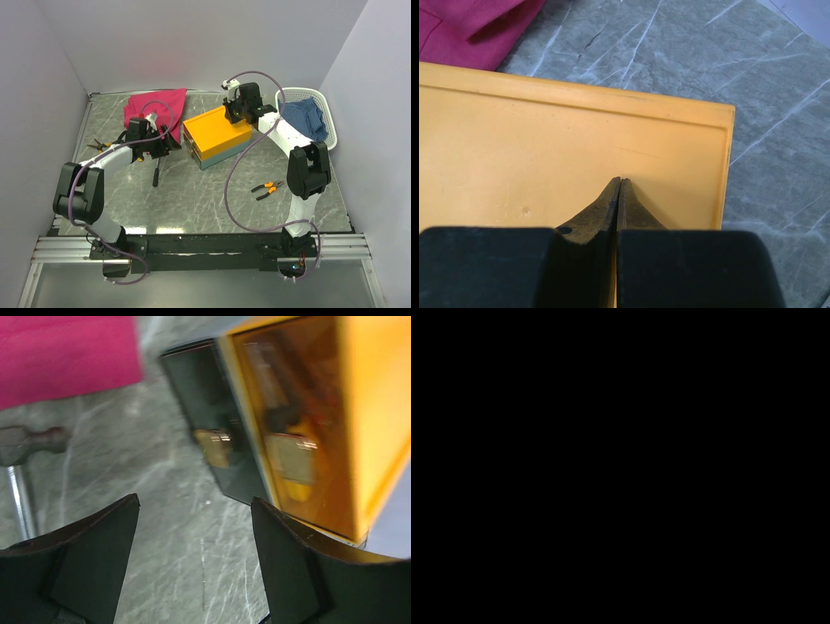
Prompt: whats the distance to the steel hammer at column 22, row 463 from the gripper fingers
Response: 10.8 centimeters

